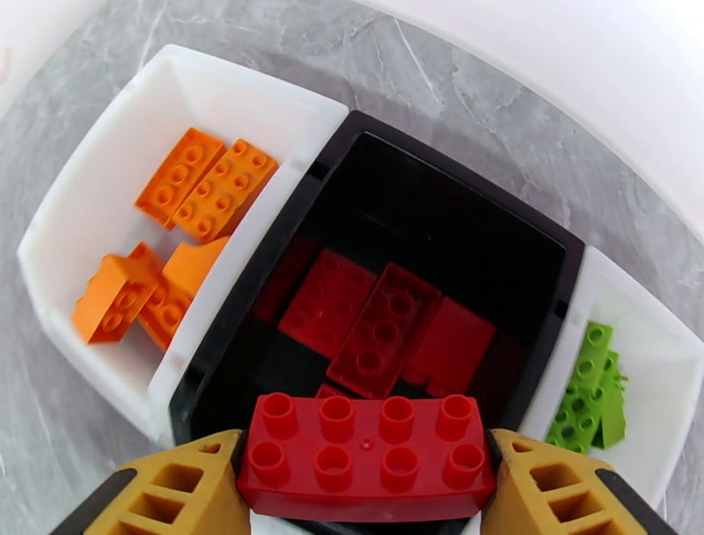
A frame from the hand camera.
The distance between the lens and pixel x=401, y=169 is 15.3 cm.
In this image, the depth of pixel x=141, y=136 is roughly 17.2 cm.
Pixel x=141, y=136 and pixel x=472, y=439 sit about 21.3 cm from each other.
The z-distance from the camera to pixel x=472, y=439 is 7.8 cm.
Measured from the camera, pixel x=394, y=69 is 25.2 cm away.
